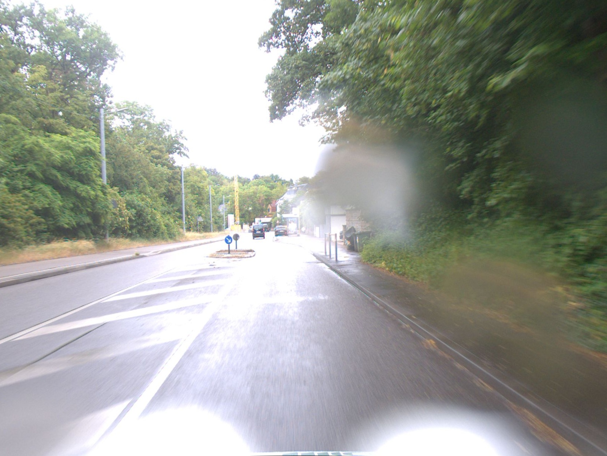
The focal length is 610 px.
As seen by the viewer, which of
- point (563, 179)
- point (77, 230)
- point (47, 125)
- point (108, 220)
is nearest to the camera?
point (563, 179)

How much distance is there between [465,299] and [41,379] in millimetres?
7654

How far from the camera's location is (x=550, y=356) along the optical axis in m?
6.59

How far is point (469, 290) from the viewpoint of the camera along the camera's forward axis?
37.7 ft

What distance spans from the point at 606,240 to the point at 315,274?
39.3 ft

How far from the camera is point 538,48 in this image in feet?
20.1

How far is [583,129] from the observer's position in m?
7.44

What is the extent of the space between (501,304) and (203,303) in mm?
5928

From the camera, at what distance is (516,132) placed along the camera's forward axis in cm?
970

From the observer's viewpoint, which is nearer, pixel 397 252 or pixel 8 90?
pixel 397 252

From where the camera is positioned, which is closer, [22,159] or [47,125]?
[22,159]

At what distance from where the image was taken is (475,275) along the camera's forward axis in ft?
38.1

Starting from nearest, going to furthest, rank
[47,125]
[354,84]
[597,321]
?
[597,321], [354,84], [47,125]

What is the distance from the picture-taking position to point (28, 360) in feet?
22.7

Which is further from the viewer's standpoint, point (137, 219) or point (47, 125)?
point (137, 219)

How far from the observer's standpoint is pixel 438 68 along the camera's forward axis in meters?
10.6

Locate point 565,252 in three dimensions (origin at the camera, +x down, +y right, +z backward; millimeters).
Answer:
(338, 3715, -8730)

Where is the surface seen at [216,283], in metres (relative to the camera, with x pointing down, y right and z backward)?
(1.42, -2.34, -16.41)

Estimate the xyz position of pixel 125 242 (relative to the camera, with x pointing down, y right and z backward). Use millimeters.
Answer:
(980, -12554, -43061)

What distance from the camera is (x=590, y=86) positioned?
775 cm

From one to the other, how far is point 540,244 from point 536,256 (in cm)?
21

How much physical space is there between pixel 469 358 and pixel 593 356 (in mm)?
1254

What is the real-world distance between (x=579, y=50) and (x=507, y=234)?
5.73m
